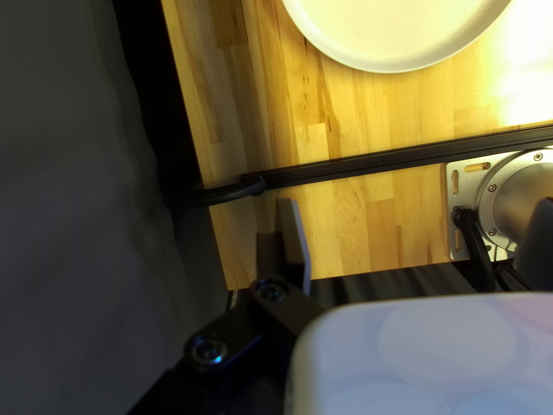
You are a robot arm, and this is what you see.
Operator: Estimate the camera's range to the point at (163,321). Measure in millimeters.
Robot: Around 548 millimeters
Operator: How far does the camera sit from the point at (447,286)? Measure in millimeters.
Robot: Around 513 millimeters
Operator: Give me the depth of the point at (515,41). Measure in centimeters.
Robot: Around 44.9 centimeters
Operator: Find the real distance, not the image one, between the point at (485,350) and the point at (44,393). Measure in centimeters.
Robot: Around 35.3 centimeters
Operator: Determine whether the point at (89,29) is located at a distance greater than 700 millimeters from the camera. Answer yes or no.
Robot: No
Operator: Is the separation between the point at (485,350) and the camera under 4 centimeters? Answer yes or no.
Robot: No
